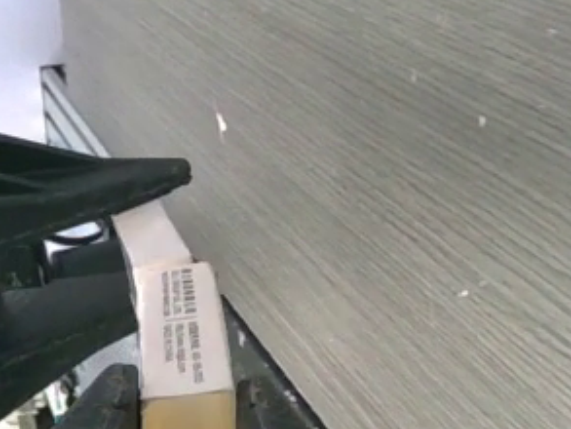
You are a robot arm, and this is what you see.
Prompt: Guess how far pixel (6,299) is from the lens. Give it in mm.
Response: 263 millimeters

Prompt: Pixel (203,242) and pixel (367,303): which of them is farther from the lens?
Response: pixel (203,242)

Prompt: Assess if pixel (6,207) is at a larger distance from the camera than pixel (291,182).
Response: nope

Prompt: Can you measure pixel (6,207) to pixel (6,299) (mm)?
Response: 62 millimeters

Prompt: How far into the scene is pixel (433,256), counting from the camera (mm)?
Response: 287 millimeters

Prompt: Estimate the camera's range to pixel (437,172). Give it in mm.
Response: 276 millimeters

